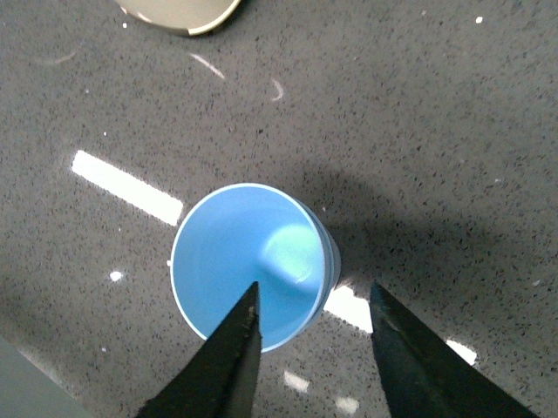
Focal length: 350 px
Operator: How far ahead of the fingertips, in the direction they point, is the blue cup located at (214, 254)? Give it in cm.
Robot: Estimated 8.4 cm.
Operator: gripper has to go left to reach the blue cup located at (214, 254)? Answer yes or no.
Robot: yes
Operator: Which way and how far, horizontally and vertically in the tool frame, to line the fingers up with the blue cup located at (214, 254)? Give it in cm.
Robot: It's 4.6 cm to the left and 5.0 cm down in the gripper's frame.
